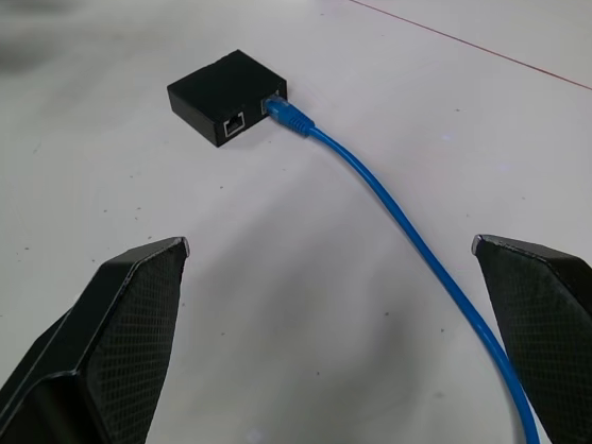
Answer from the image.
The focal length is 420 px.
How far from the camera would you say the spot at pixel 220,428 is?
5 inches
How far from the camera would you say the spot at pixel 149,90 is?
9 inches
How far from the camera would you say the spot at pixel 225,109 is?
8 inches
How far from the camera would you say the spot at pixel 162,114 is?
9 inches
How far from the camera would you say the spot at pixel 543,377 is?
3 inches
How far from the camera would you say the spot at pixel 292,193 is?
8 inches
